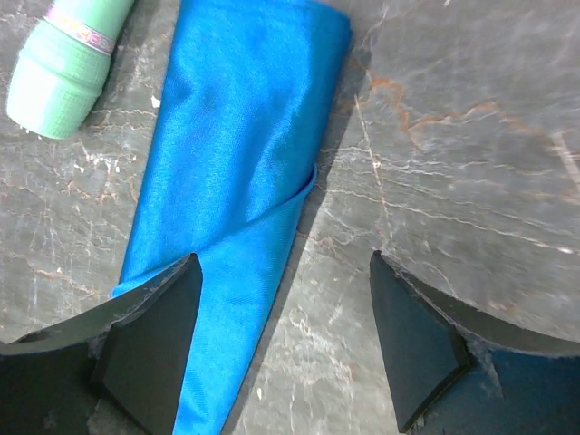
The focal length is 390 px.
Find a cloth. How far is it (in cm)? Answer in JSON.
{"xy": [257, 49], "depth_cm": 17.7}
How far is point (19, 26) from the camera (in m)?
0.280
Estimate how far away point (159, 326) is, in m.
0.100
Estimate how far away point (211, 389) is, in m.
0.213
